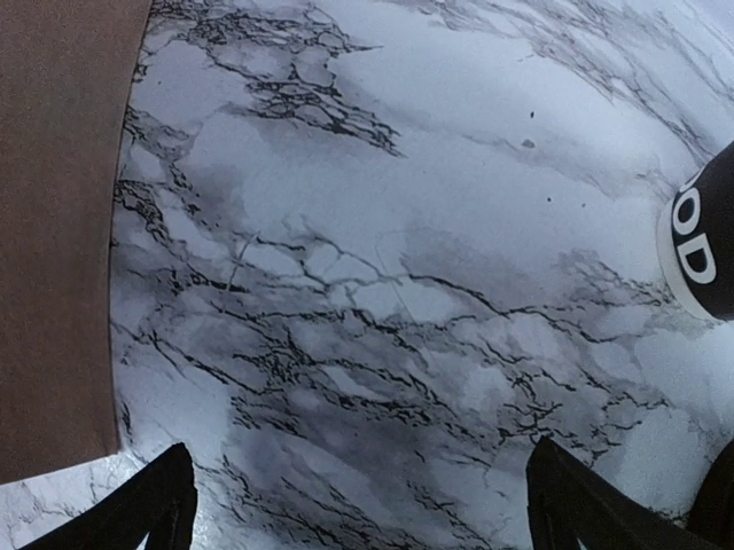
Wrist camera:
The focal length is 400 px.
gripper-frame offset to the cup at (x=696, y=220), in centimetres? 13.2 centimeters to the right, 5.5 centimeters up, 5.0 centimeters forward
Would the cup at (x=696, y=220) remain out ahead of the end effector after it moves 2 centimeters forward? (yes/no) Yes
